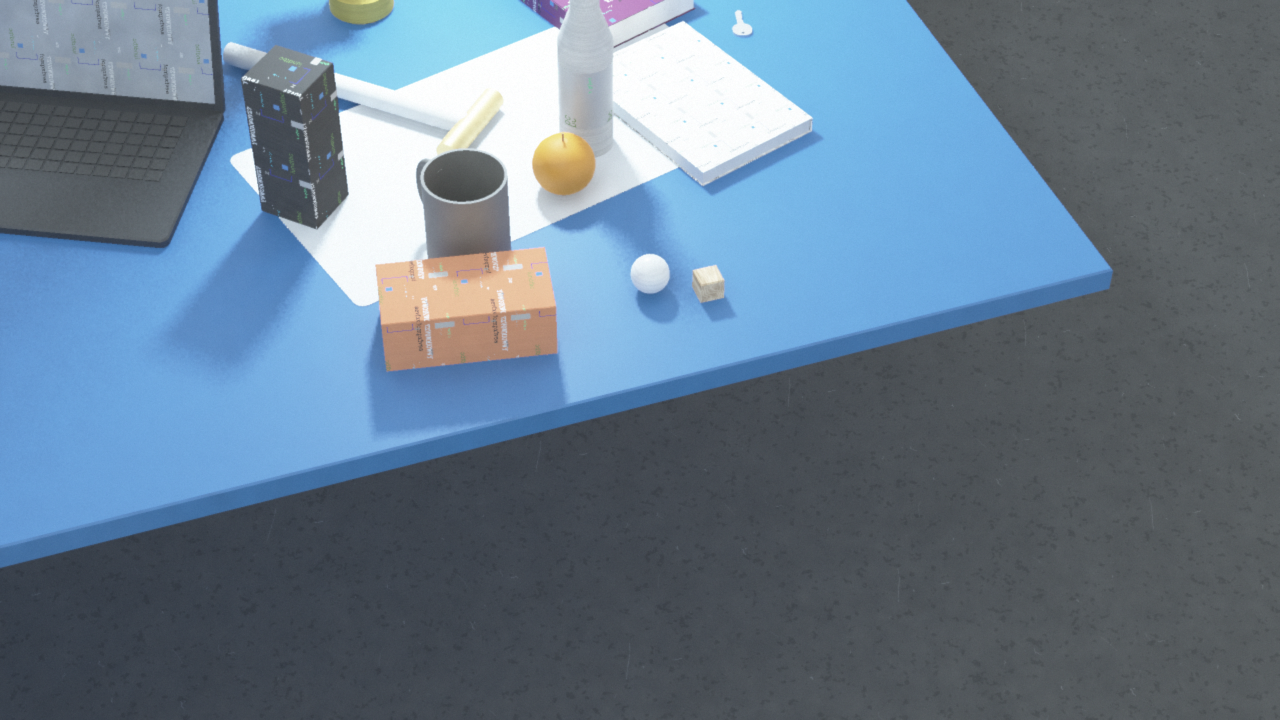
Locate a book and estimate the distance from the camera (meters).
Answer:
(700, 104), 2.357 meters

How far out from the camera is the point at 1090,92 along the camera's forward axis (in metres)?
3.585

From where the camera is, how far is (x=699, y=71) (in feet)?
7.876

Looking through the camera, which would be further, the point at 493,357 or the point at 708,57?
the point at 708,57

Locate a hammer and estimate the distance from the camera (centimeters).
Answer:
(400, 102), 235.1 centimeters

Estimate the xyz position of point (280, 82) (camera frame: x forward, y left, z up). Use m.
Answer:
(2.125, 0.360, 0.278)

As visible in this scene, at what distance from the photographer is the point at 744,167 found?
2311 mm

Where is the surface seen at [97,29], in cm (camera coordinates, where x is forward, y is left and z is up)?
(232.4, 59.4, 36.2)

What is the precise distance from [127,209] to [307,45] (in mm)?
344

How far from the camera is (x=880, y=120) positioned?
2371 millimetres

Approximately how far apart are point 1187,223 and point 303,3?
4.990ft

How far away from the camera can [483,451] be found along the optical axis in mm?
2987

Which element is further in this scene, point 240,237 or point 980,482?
point 980,482

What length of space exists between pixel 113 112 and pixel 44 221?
188mm

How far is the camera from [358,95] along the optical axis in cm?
236.7

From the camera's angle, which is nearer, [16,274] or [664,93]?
[16,274]

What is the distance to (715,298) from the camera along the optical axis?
84.92 inches

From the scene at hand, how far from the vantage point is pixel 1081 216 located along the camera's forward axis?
3356 mm

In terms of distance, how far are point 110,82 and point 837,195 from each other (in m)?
0.814
